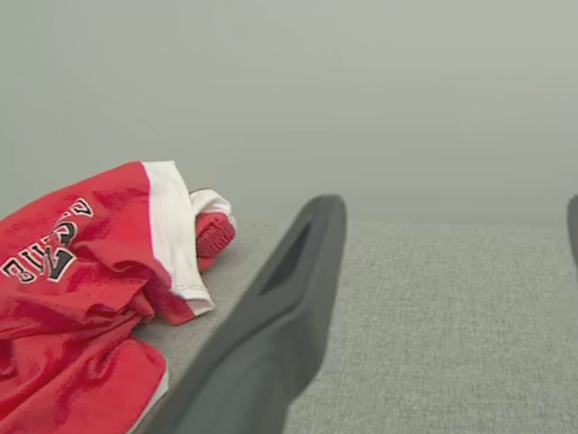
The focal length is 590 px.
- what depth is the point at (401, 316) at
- Approximately 13 in.
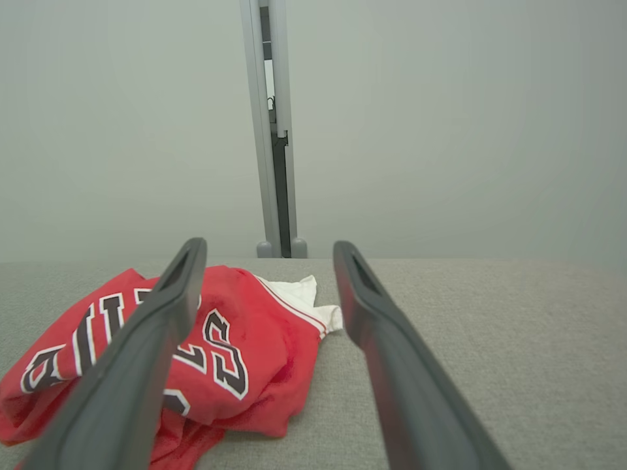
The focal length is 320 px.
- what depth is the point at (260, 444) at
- Approximately 8 in.
